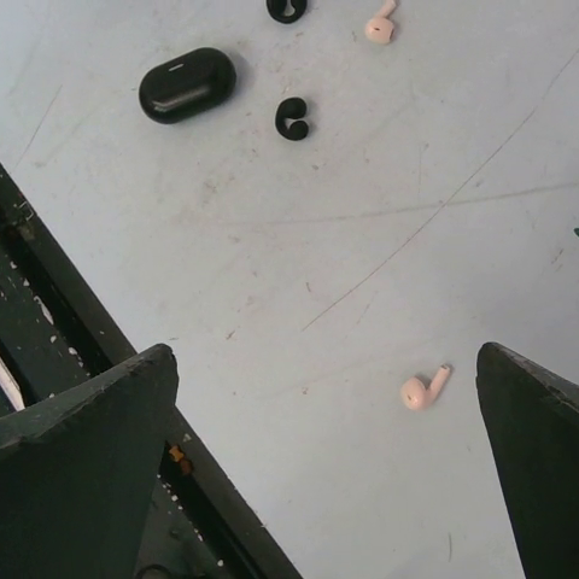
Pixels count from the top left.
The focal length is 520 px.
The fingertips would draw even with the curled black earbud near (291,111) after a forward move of 0.214 m.
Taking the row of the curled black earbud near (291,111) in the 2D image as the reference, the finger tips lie below it.
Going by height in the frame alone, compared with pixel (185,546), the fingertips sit higher.
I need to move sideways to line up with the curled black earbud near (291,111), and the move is 0.021 m left.
